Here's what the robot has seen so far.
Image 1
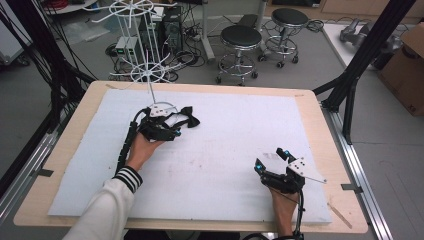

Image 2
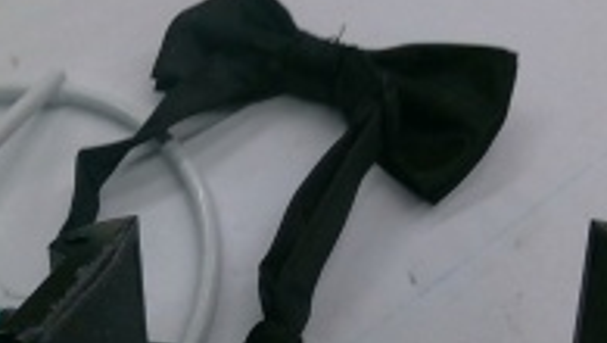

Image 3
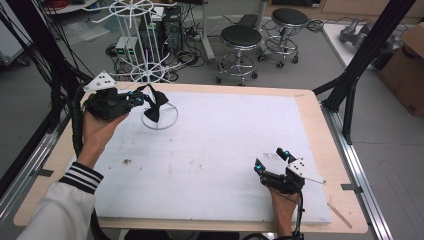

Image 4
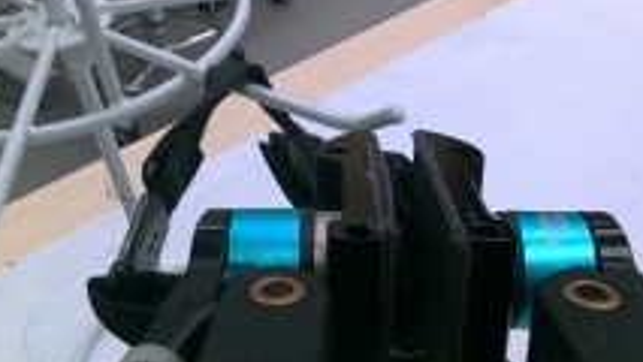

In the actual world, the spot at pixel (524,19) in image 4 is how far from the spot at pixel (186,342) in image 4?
0.524 m.
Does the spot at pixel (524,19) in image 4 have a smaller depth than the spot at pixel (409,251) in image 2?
No.
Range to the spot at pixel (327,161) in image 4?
0.105 m.
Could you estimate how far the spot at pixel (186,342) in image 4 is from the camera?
0.071 m.
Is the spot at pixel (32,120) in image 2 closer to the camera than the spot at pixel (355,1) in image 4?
Yes.
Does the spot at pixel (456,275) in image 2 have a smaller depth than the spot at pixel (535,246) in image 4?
No.
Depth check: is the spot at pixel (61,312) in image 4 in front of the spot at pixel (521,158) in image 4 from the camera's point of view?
Yes.
